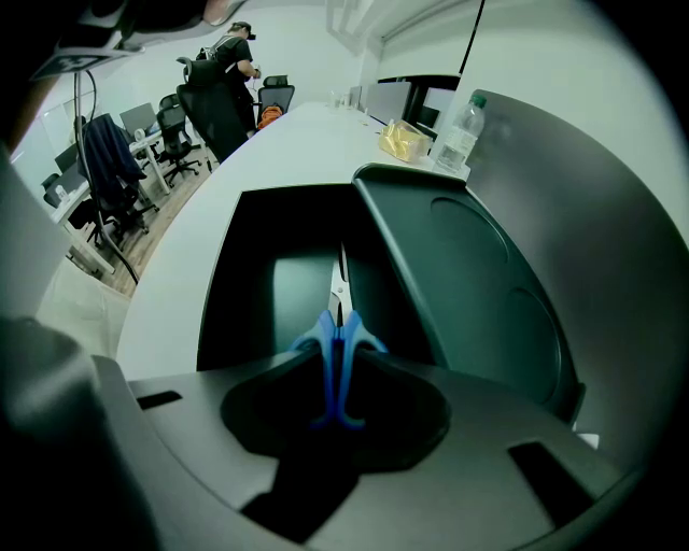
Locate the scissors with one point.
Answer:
(336, 356)

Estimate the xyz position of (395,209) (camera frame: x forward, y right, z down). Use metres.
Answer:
(0.110, 0.037, -0.047)

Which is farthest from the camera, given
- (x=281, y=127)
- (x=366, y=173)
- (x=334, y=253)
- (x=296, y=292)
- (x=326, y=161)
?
(x=281, y=127)

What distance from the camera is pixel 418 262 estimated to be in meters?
0.09

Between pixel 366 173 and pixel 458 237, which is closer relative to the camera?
pixel 458 237

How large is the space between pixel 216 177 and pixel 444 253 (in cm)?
38.9

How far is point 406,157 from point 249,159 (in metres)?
0.39

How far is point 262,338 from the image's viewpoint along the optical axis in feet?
0.41

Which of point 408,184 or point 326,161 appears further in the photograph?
point 326,161

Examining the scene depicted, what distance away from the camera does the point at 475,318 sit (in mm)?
73

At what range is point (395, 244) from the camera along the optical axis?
3.65 inches

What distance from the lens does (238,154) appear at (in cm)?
30.6

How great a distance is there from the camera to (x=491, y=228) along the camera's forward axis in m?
0.12

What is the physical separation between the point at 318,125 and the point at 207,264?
720mm

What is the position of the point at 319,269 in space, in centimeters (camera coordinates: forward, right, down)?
(16.4, -2.6, -0.4)

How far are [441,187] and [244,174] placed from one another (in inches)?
12.72

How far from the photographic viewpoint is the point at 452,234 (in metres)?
0.11

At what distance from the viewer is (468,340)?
0.07 metres
